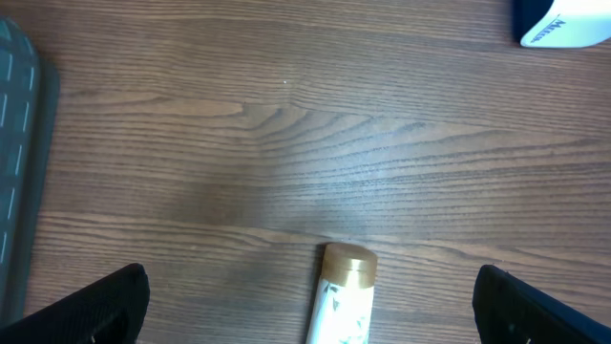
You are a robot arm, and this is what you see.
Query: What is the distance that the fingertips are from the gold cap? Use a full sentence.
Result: Measured at the fingertips, my distance to the gold cap is 17.3 cm.
